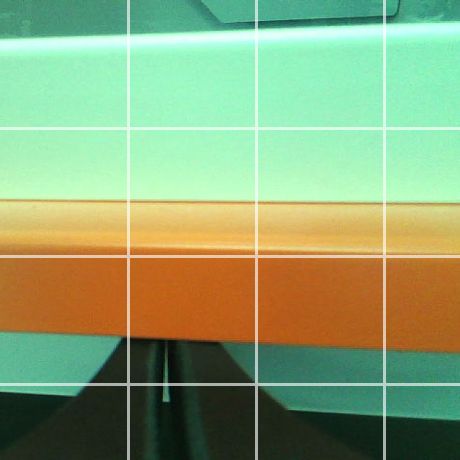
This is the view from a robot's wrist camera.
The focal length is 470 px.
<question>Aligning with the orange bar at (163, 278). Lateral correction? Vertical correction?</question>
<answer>Needs 0 mm to the right and 29 mm up to point at the orange bar at (163, 278).</answer>
